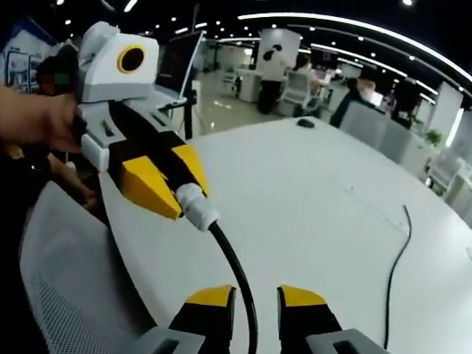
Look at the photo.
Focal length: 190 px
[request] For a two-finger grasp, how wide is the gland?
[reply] 17 mm
